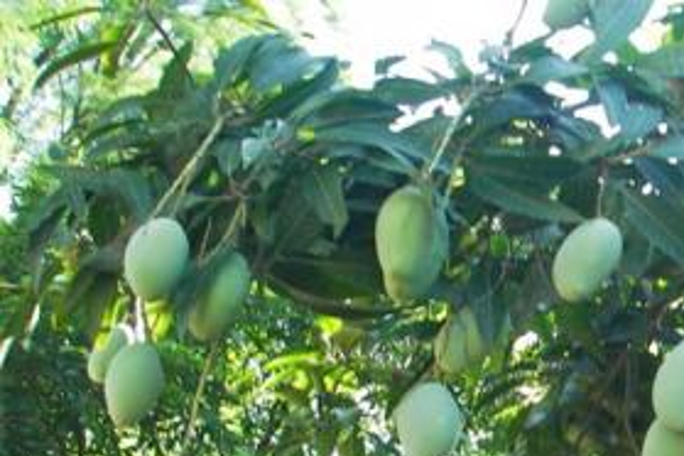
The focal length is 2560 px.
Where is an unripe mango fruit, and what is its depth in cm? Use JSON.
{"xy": [410, 243], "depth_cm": 243.0}
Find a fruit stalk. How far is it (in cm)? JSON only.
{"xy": [192, 415], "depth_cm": 239.6}
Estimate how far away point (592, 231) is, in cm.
249.0
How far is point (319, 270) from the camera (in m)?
2.679
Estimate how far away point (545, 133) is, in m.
2.646
